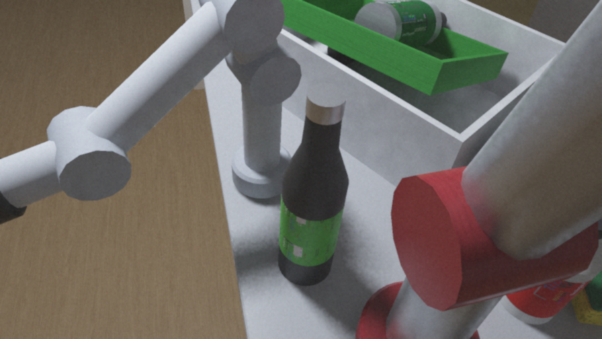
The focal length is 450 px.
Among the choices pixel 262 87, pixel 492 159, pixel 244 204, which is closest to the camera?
pixel 492 159

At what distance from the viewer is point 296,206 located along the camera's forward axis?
39.2cm

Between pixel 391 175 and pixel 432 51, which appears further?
pixel 432 51

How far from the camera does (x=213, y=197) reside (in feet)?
5.495

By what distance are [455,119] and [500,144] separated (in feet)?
1.608

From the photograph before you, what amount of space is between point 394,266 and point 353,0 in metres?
0.495

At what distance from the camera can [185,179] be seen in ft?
5.668

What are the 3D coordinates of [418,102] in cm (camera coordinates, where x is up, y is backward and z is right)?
(10.6, -71.5, 18.6)

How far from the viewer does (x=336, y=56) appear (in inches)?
29.86

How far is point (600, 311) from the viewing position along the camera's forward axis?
0.451 metres

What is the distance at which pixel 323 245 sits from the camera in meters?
0.432

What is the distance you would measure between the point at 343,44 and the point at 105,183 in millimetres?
359

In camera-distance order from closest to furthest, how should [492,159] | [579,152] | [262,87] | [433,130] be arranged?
[579,152] < [492,159] < [262,87] < [433,130]

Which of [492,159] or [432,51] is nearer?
[492,159]

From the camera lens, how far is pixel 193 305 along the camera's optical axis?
137.8 centimetres

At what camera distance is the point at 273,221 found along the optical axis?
539 millimetres

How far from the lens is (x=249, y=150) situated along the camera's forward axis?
0.526 meters

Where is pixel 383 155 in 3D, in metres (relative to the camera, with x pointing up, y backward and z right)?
(0.019, -0.577, 0.106)

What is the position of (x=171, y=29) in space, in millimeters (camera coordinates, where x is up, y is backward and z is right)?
(770, -2474, -711)

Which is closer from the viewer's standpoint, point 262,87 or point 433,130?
point 262,87

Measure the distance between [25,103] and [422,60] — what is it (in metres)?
1.975

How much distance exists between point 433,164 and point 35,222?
4.884ft

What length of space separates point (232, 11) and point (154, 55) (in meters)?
0.079
